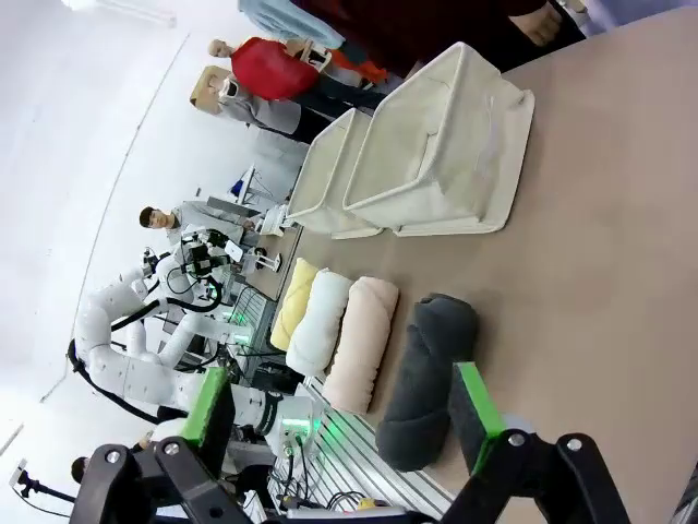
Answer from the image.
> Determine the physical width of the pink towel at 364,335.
about 6.8 cm
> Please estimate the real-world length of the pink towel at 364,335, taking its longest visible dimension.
about 21.1 cm
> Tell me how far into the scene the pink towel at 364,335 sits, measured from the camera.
about 59.7 cm
